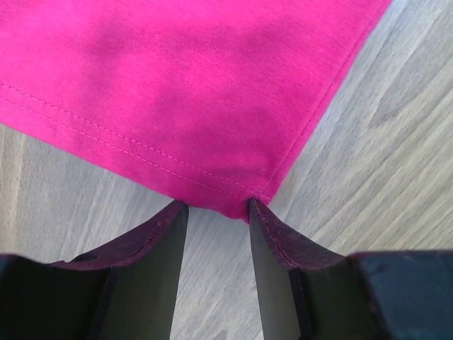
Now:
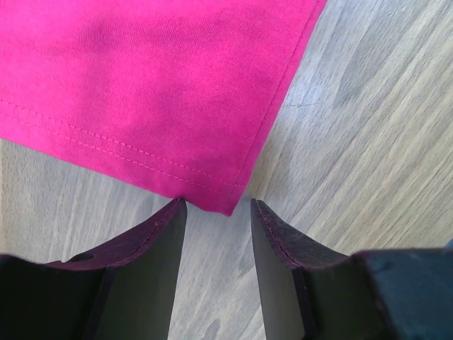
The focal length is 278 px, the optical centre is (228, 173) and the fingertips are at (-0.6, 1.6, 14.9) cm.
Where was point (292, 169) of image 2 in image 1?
[320, 186]
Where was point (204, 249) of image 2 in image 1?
[220, 259]
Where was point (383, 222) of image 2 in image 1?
[404, 244]
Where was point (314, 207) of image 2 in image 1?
[337, 224]
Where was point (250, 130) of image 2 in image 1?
[285, 144]
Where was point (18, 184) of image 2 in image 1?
[37, 181]
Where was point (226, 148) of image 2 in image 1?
[257, 160]
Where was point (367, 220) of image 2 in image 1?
[388, 241]
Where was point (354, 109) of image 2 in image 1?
[389, 130]
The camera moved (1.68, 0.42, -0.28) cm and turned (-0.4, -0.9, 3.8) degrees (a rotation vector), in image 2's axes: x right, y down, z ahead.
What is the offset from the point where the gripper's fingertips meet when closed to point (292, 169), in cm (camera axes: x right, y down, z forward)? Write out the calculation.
Same point in image 1: (320, 186)
Lens distortion: small
Without the rotation = (320, 186) rotated by (0.4, 0.9, -3.8) degrees = (325, 178)
Parallax in x = 325 - 292 = 33 px
Pixels from centre = 325 - 228 = 97 px
Depth = (focal length * move right - pixels from centre * move ahead) / parallax = (278 * 1.68 - 97 * (-0.28)) / 33 = (467.04 - (-27.16)) / 33 = 494.2 / 33 = 15.0 cm
Right of the camera = (x - centre x) * depth / focal length = (292 - 228) * 15.0 / 278 = 3.5 cm
Down from the camera = (y - centre y) * depth / focal length = (169 - 173) * 15.0 / 278 = -0.2 cm
From the fingertips = (right, down, depth) - fingertips = (3.5, -0.2, 15.0) - (-0.6, 1.6, 14.9) = (4.1, -1.8, 0.1) cm
Between the fingers? maybe
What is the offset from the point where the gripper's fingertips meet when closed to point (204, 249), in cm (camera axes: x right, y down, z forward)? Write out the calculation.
Same point in image 1: (220, 259)
Lens distortion: small
Without the rotation = (220, 259) rotated by (0.4, 0.9, -3.8) degrees = (230, 257)
Parallax in x = 230 - 204 = 26 px
Pixels from centre = 230 - 228 = 2 px
Depth = (focal length * move right - pixels from centre * move ahead) / parallax = (278 * 1.68 - 2 * (-0.28)) / 26 = (467.04 - (-0.56)) / 26 = 467.6 / 26 = 18.0 cm
Right of the camera = (x - centre x) * depth / focal length = (204 - 228) * 18.0 / 278 = -1.6 cm
Down from the camera = (y - centre y) * depth / focal length = (249 - 173) * 18.0 / 278 = 4.9 cm
From the fingertips = (right, down, depth) - fingertips = (-1.6, 4.9, 18.0) - (-0.6, 1.6, 14.9) = (-1.0, 3.3, 3.1) cm
Between the fingers? no
